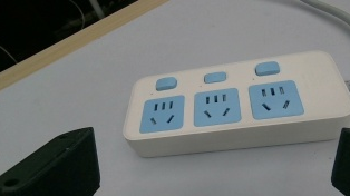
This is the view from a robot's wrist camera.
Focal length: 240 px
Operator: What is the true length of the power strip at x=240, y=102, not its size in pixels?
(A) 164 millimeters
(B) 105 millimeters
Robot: (A)
